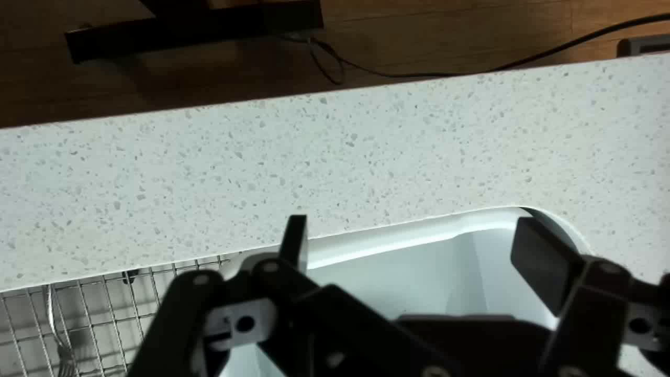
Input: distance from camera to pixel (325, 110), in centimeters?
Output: 26.0
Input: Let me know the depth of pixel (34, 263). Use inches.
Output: 9.5
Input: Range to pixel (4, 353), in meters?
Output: 0.464
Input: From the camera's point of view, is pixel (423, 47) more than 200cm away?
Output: No
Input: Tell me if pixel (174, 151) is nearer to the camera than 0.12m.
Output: No
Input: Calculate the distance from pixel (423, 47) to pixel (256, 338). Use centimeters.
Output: 122.7
